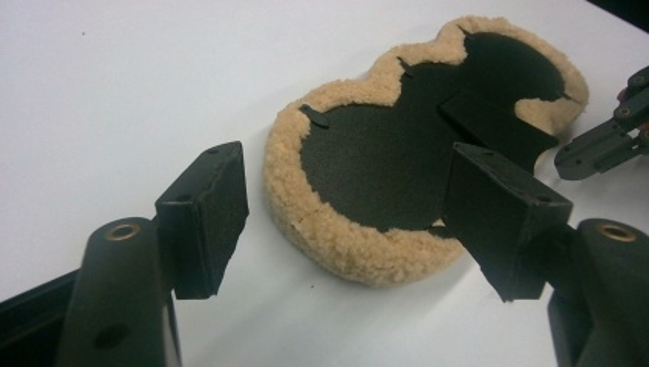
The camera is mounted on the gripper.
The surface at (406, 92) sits 8.9in from the camera.
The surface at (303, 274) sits 6.7in from the camera.
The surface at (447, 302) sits 7.0in from the camera.
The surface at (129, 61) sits 9.0in from the camera.
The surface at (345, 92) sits 8.3in from the camera.
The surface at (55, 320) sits 2.4in from the camera.
